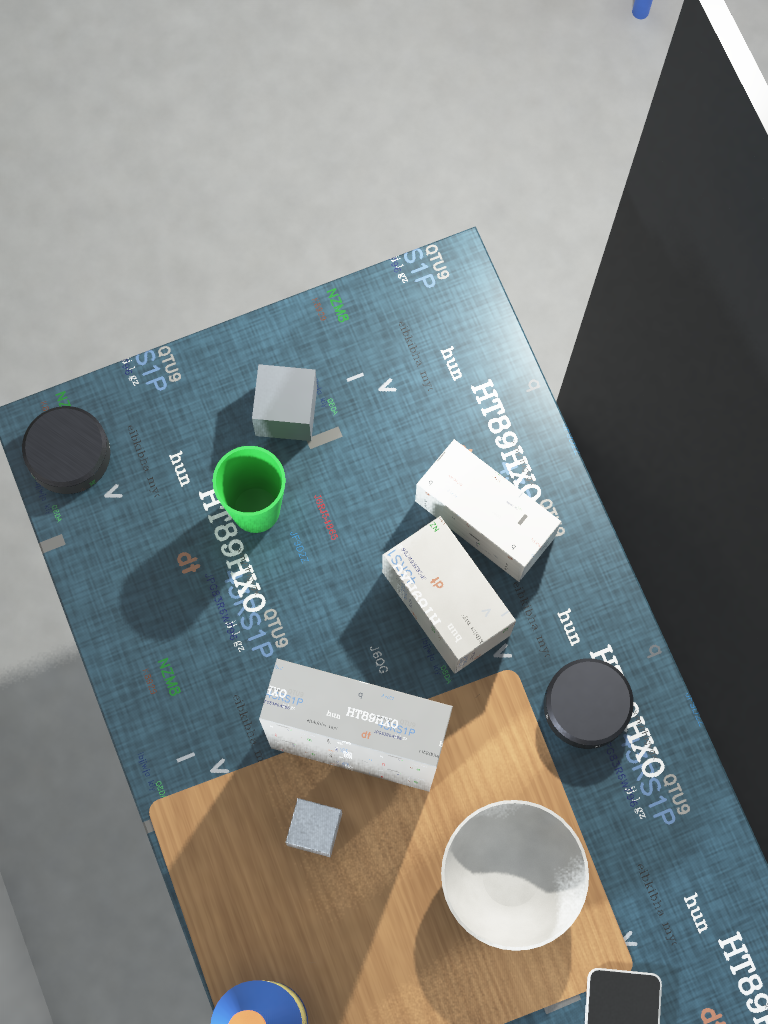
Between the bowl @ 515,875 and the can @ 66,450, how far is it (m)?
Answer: 0.61 metres.
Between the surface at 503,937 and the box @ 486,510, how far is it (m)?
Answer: 0.41 metres.
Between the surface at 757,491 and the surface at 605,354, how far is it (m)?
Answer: 0.45 metres.
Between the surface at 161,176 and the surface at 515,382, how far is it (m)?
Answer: 1.19 metres.
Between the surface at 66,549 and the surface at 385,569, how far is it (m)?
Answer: 0.32 metres.
